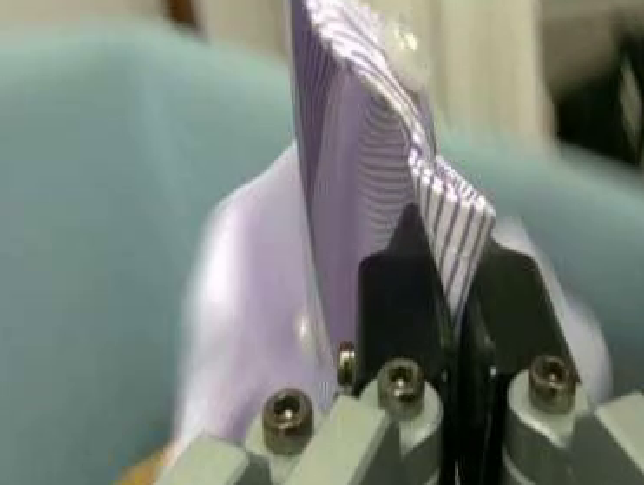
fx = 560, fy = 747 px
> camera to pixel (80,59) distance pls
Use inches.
25.7 in
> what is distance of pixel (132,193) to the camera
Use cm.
70.1 cm
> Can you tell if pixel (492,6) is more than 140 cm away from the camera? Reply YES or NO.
NO
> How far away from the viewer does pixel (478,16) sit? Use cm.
104.8 cm
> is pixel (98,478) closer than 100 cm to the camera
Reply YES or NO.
YES
